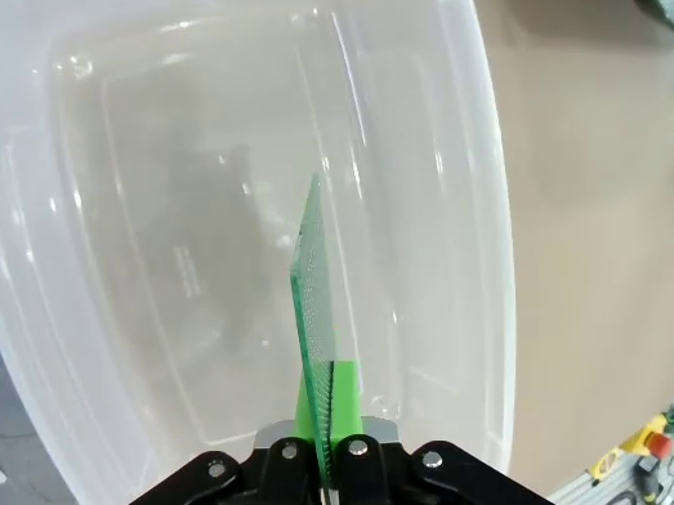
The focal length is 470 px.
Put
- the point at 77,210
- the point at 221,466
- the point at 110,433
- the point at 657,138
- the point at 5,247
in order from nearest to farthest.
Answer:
the point at 221,466, the point at 5,247, the point at 77,210, the point at 110,433, the point at 657,138

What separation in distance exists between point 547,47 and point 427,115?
17.0 centimetres

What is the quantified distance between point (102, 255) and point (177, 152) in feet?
0.233

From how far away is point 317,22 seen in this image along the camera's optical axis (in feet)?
0.825

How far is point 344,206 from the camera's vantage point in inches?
10.96

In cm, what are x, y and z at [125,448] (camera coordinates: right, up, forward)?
(-13.4, -12.6, 26.0)

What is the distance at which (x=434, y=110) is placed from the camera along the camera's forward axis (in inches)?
8.53

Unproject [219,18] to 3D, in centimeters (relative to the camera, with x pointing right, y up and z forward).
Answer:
(-6.4, 13.1, 23.3)

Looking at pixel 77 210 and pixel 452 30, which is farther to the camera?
pixel 77 210

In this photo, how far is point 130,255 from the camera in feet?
0.794

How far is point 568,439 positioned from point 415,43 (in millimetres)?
398

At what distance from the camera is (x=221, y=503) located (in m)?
0.092

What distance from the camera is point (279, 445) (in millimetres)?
105

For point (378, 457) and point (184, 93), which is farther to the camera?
point (184, 93)

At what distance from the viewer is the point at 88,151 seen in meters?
0.224

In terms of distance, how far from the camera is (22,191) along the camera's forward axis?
0.214 metres

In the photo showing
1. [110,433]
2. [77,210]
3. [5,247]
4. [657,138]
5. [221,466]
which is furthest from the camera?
[657,138]

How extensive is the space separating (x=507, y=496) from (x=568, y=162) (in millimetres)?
317

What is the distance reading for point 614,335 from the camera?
39.5 centimetres

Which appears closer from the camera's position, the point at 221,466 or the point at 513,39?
the point at 221,466

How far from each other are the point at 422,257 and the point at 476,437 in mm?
115

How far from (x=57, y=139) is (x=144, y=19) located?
0.081 meters

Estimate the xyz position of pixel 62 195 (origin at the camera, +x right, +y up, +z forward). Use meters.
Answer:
(-0.149, 0.032, 0.223)
